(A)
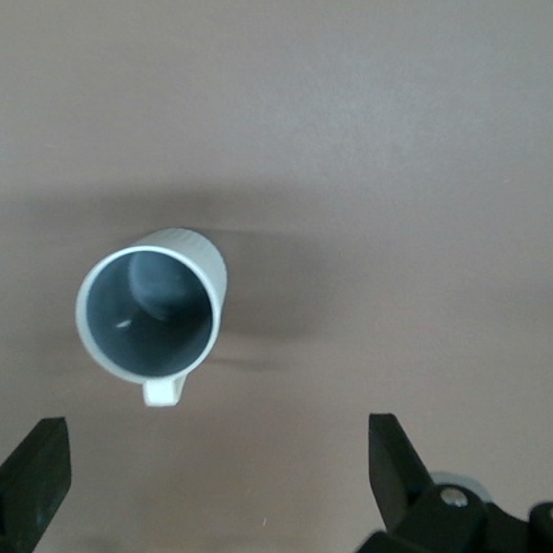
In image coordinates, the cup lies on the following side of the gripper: left.
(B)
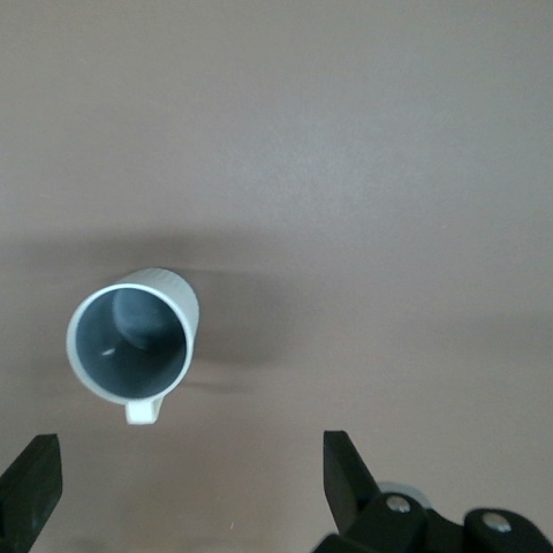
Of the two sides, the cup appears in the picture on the left.
